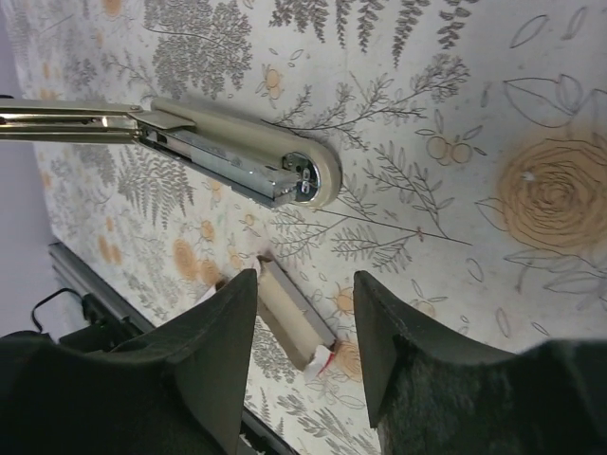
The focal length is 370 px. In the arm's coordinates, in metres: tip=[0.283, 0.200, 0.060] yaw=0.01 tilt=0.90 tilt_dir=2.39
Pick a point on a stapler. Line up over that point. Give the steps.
Stapler: at (272, 166)
Where the gripper would land: (380, 244)
Gap right in the picture ≈ -0.051 m
Gap up in the picture ≈ 0.038 m
Picture right, in the arm's axes = (cos(yaw), sin(yaw)) = (cos(0.01), sin(0.01)) = (1.000, 0.010)
Picture up, in the arm's axes = (-sin(yaw), cos(yaw)) = (-0.010, 1.000)
Move = gap right × picture right + gap up × picture up = -0.051 × (1.000, 0.010) + 0.038 × (-0.010, 1.000) = (-0.051, 0.037) m
Target = tip + move = (0.283, 0.200) + (-0.051, 0.037) = (0.232, 0.237) m
Length of the move = √((-0.051)² + 0.037²) = 0.063 m
Lined up already (within 0.02 m)? 0.063 ≥ 0.02, so no
